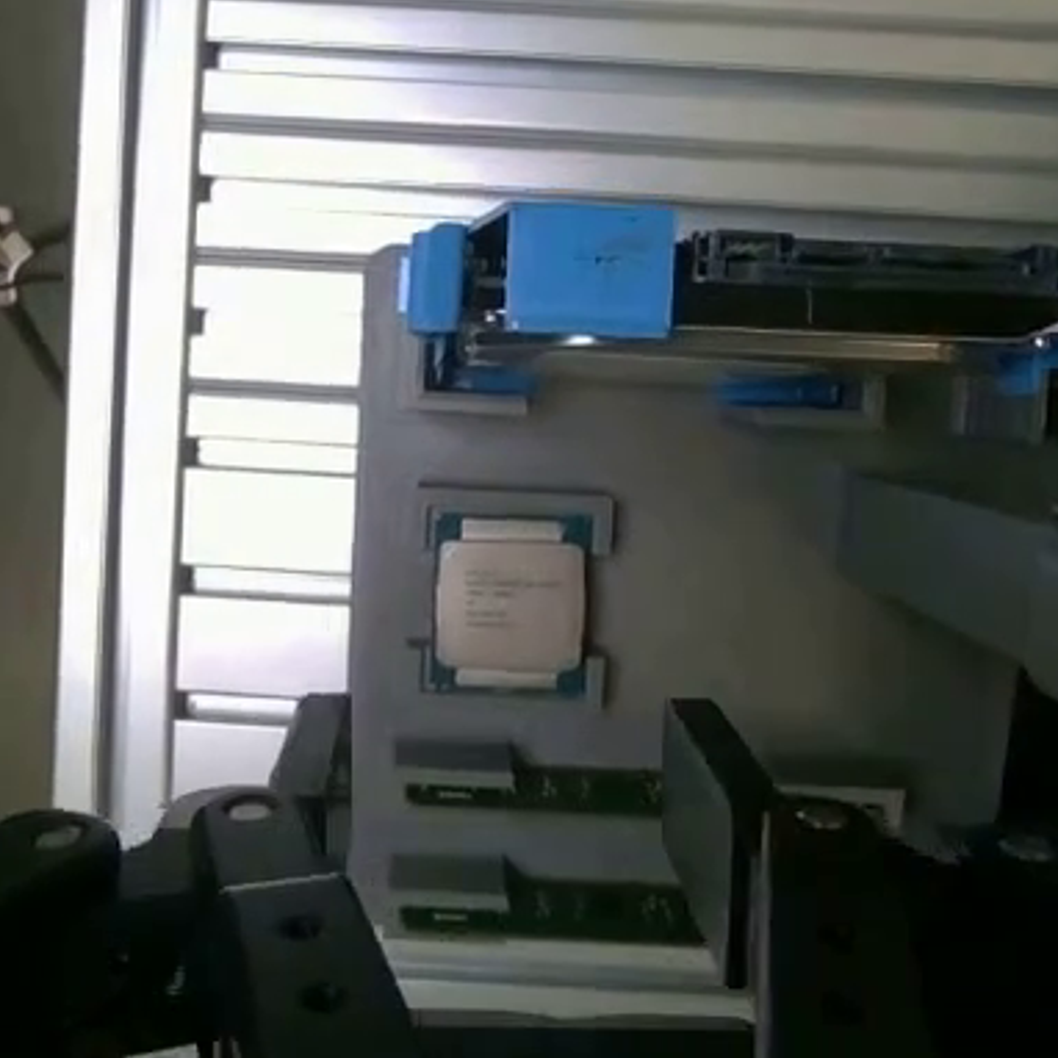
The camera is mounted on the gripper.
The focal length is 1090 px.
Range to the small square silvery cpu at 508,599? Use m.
About 0.313 m.
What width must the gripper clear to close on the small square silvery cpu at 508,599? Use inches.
About 1.7 in.
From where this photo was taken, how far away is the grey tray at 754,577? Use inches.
About 12.8 in.
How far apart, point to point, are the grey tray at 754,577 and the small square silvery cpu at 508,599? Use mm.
About 75 mm.
